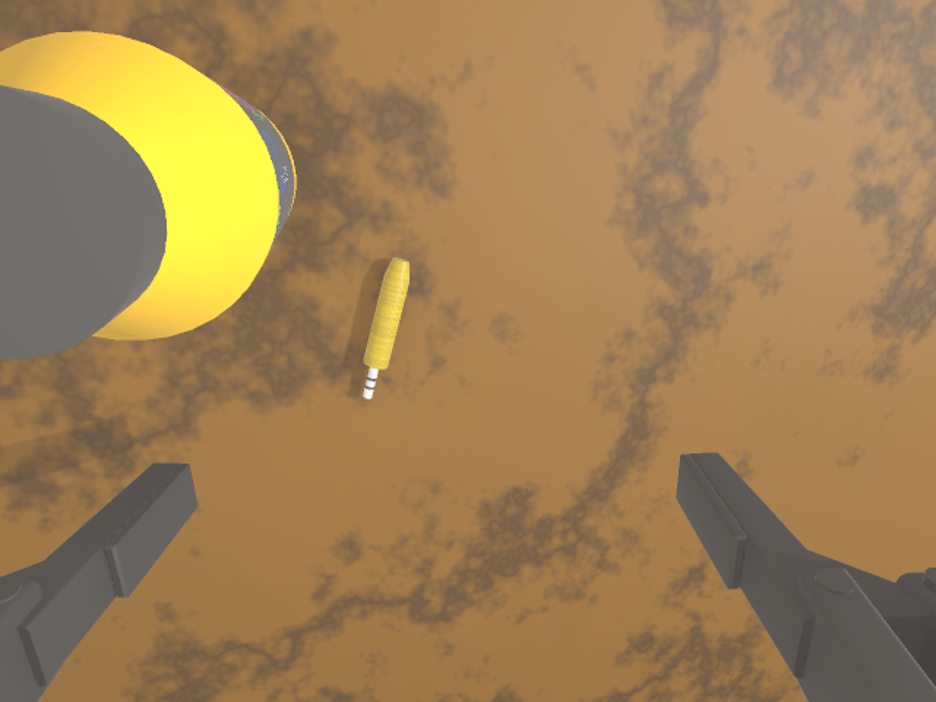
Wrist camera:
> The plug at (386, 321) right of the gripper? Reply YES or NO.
NO
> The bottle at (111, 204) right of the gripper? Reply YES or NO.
NO
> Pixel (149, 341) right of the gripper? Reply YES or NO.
NO
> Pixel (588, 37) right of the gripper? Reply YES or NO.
YES
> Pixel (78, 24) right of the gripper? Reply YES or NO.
NO
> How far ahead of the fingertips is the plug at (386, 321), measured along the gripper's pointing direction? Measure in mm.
100 mm
